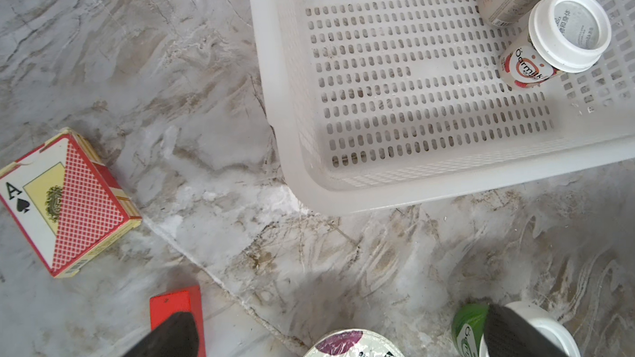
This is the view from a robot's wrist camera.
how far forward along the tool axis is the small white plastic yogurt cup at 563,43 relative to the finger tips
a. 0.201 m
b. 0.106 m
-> a
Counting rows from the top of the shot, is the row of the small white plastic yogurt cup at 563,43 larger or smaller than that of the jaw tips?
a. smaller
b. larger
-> a
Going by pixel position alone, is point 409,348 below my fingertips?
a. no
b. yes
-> b
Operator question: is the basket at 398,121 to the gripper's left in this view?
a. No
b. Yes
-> a
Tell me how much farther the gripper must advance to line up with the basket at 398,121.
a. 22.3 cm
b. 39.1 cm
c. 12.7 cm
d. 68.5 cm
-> a
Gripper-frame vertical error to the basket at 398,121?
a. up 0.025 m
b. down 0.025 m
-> b
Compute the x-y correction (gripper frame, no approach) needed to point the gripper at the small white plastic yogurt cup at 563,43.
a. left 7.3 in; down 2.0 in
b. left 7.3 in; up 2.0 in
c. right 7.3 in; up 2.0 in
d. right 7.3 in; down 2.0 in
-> c
